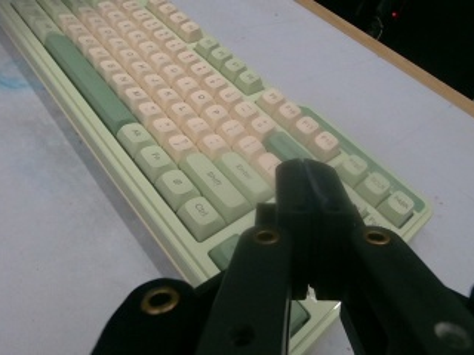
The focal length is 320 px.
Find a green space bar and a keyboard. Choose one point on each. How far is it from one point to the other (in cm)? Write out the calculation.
Green space bar: at (114, 114), depth ≈ 20.7 cm
Keyboard: at (188, 127), depth ≈ 21.4 cm
Offset across the image ≈ 4.7 cm
Depth offset = 21.4 − 20.7 = 0.7 cm
Total distance = √(offset across the image² + depth offset²) = √(4.7² + 0.7²) = 4.8 cm
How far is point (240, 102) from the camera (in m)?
0.24
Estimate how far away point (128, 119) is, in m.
0.21
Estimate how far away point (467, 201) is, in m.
0.28
